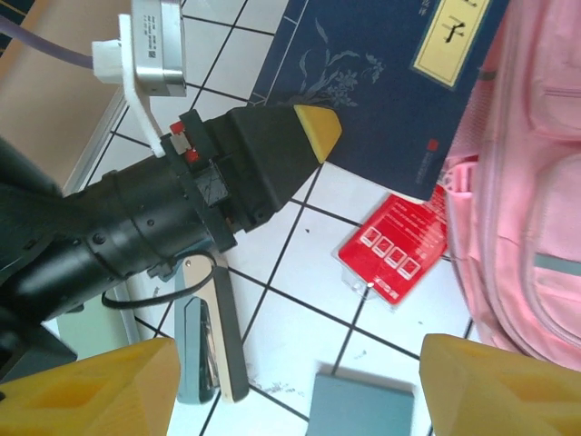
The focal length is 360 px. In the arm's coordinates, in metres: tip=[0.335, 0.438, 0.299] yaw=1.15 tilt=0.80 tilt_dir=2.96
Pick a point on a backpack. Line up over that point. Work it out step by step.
Backpack: pixel (513, 163)
Spot straight below the gripper: (364, 339)
Gap right in the image ≈ 0.135 m
Gap up in the image ≈ 0.134 m
Image right, in the arm's axes = (cos(yaw), sin(yaw)) = (cos(1.15), sin(1.15)) = (0.408, 0.913)
Image up, in the arm's axes = (-sin(yaw), cos(yaw)) = (-0.913, 0.408)
Move = gap right × image right + gap up × image up = 0.135 × (0.408, 0.913) + 0.134 × (-0.913, 0.408) = (-0.067, 0.178) m
New position = tip + move = (0.335, 0.438) + (-0.067, 0.178) = (0.268, 0.616) m
Length of the move = √((-0.067)² + 0.178²) = 0.190 m
Lined up before moving (within 0.02 m)? 0.190 ≥ 0.02, so no
